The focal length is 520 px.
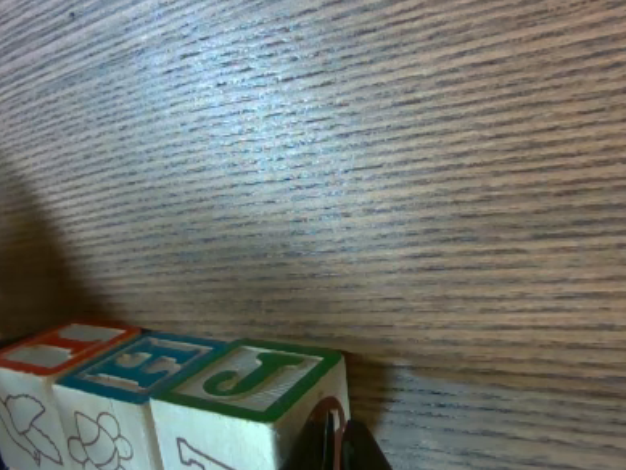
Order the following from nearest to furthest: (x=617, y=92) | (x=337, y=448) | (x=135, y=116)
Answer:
(x=617, y=92)
(x=337, y=448)
(x=135, y=116)

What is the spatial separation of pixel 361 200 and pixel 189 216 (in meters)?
0.045

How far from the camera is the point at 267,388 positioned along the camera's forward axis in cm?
10.2

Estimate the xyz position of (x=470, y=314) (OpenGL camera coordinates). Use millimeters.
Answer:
(30, -15, -97)

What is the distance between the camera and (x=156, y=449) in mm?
105

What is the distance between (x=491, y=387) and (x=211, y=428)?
54 mm

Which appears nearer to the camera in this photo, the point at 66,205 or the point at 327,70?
the point at 327,70

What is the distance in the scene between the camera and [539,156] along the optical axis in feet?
0.281

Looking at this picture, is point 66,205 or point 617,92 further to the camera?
point 66,205

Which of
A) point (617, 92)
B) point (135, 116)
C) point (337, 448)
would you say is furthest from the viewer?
point (135, 116)

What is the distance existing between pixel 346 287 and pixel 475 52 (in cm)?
5.1

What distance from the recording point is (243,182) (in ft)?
0.379

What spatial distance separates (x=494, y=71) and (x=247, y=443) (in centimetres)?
7.7

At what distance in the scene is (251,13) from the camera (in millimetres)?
105

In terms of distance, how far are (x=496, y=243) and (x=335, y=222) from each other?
32mm

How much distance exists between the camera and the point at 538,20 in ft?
0.266

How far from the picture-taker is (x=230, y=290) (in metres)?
0.125

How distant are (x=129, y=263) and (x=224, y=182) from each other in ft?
0.133

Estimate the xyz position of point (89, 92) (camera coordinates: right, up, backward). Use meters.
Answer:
(-0.055, 0.035, -0.131)

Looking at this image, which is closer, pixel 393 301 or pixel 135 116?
pixel 393 301

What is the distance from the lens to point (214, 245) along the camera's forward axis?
0.406 feet

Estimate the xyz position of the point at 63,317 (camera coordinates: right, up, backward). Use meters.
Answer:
(-0.075, -0.025, -0.159)

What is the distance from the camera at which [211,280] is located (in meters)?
0.127
